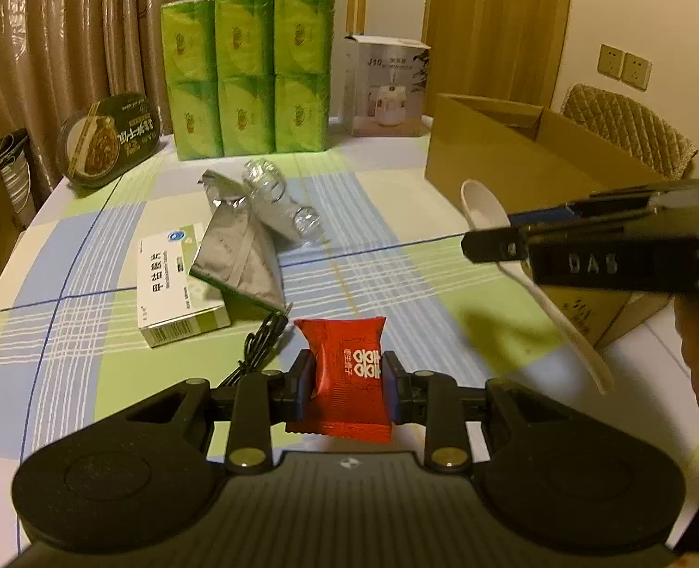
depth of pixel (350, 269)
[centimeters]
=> 32.0 cm
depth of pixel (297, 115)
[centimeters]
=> 47.6 cm
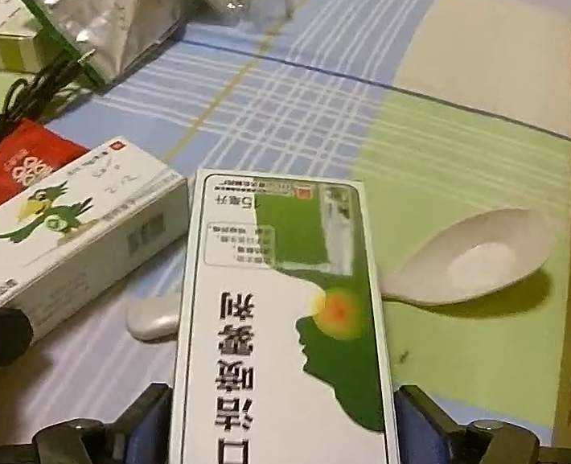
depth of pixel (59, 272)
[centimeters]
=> 18.1 cm
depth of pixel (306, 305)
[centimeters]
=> 14.5 cm
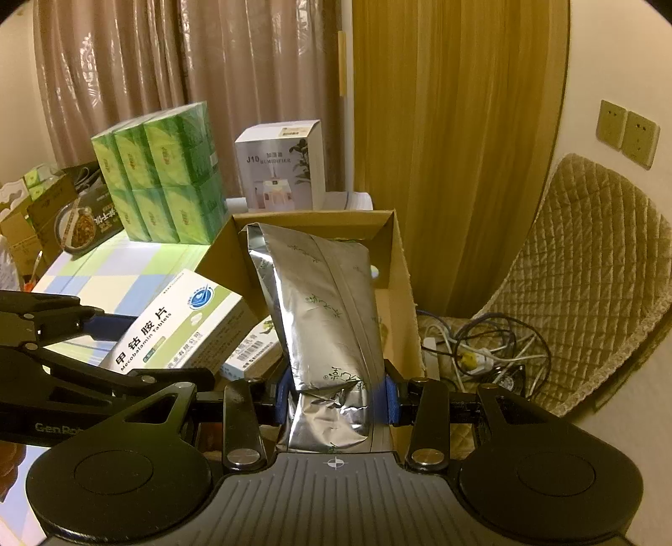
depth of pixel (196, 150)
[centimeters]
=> 45.6 cm
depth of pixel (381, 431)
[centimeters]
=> 9.9 cm
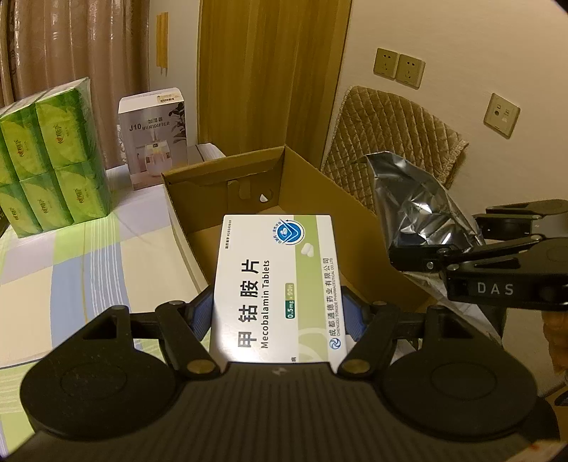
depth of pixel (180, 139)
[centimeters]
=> 49.5 cm
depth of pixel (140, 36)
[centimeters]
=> 92.6 cm
